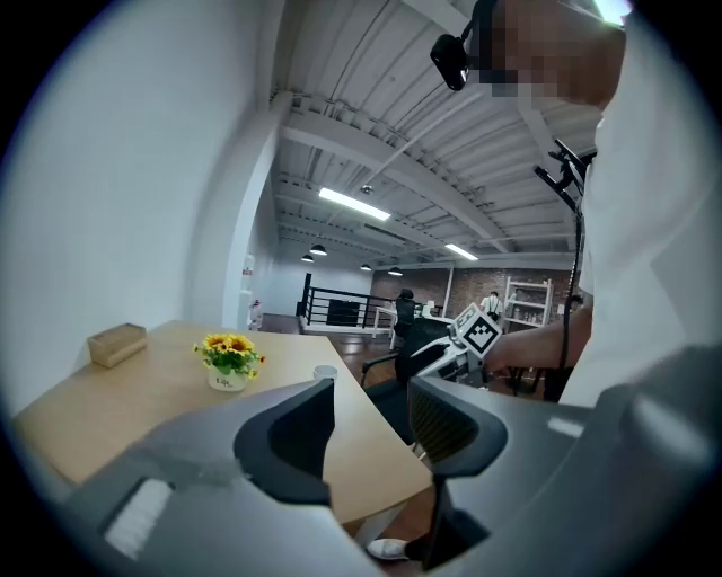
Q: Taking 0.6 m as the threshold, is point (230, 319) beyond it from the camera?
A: yes
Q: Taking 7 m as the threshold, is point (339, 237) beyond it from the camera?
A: no
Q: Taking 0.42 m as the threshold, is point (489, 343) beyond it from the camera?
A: no
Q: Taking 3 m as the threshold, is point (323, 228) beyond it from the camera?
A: yes
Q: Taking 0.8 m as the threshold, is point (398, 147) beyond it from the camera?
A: yes
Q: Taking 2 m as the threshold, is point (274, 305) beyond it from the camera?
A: yes
